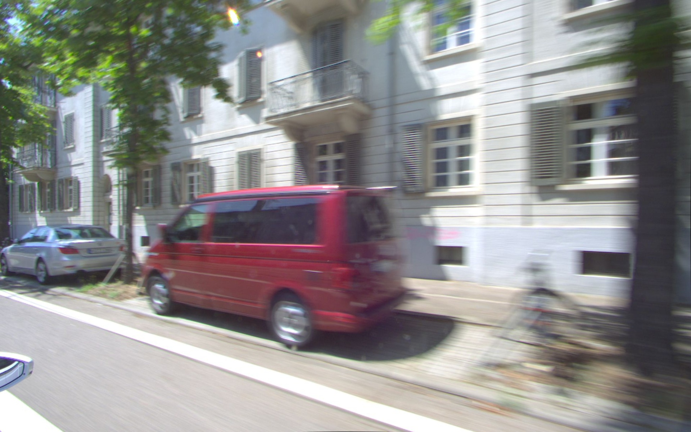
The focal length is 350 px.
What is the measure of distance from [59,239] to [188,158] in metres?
5.98

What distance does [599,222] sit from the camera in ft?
22.5

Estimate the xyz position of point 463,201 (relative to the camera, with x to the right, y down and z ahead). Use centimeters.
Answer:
(281, -49, 843)

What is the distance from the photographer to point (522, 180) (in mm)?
7548

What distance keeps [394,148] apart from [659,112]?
646 cm

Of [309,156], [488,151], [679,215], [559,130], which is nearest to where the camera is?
[679,215]

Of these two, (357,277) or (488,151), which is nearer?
(357,277)

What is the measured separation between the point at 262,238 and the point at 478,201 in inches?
220

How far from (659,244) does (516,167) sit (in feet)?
15.5

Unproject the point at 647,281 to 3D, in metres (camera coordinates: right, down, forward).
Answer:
(2.74, 0.51, 3.20)

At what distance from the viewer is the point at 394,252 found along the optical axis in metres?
4.75

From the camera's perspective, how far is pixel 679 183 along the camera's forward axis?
3086mm

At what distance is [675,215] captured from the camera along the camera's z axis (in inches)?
122

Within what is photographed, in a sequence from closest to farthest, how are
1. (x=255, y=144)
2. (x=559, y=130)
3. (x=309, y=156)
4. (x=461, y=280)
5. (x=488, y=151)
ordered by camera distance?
1. (x=559, y=130)
2. (x=488, y=151)
3. (x=461, y=280)
4. (x=309, y=156)
5. (x=255, y=144)

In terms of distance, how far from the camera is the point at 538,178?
7.31 m

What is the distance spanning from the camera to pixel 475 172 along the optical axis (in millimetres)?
8347

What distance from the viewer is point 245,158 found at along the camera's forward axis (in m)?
12.8

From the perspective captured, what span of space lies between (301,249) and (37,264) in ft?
29.2

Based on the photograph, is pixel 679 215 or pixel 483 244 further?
pixel 483 244

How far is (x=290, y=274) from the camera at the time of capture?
168 inches

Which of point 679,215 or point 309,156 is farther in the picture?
point 309,156

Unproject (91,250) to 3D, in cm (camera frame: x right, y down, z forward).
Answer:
(-647, 69, 898)

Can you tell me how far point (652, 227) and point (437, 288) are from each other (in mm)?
4869
